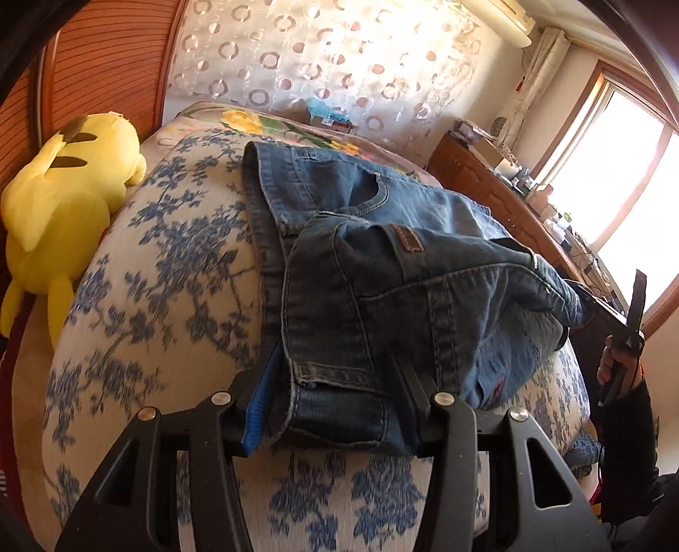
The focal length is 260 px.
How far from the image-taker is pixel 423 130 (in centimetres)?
187.5

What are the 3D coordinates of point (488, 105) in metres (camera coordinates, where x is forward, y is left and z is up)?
(1.651, -1.431, 1.656)

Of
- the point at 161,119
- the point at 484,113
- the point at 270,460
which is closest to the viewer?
the point at 270,460

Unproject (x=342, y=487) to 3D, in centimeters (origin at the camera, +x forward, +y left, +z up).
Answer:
(11.1, -0.5, -11.0)

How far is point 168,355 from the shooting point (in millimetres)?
123

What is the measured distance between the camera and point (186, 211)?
0.631 ft

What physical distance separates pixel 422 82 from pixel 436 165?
0.776 metres

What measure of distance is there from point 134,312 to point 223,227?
10.0cm

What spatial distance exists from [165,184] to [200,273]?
4.73 inches

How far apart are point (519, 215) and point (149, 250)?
181.6cm

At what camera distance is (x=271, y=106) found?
1.615 m

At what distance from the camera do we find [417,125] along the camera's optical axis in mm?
1842

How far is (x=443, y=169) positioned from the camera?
1959mm

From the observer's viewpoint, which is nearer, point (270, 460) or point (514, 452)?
point (514, 452)

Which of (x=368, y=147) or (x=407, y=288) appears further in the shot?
(x=368, y=147)

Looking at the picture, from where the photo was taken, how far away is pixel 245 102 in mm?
1543

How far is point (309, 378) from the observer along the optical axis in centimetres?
10.4

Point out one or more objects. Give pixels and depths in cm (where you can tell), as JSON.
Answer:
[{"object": "jeans", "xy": [382, 272]}, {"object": "blue-flowered bedspread", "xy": [169, 254], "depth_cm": 16.2}, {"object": "yellow plush toy", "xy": [64, 203]}]
